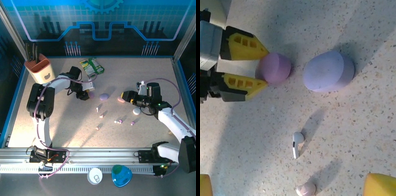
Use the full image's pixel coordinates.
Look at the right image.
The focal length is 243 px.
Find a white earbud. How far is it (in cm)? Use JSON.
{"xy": [298, 137], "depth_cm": 29.9}
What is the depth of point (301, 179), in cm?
29.7
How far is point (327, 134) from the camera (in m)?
0.28
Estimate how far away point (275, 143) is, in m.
0.35
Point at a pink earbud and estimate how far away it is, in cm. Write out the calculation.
Pixel: (305, 191)
Endpoints: (298, 195), (316, 186)
Size in the image = √((316 − 298)² + (195 − 186)²) = 20 px
True size ≈ 2.3 cm
Depth = focal length × true size / size in the image = 243 × 2.3 / 20 = 27.9 cm
